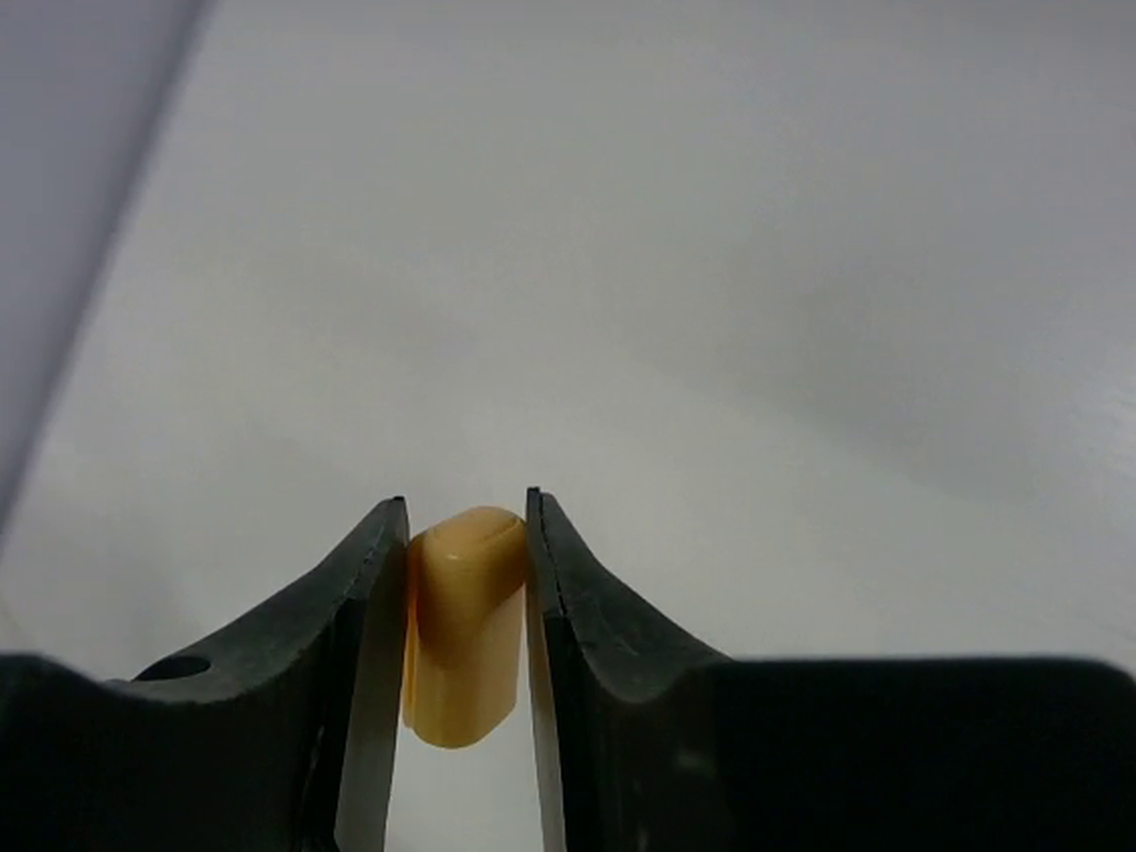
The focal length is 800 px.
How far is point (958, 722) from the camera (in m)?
0.032
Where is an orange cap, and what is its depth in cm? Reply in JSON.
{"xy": [463, 627], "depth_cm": 13.5}
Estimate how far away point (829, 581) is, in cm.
28.1
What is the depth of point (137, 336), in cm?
59.7
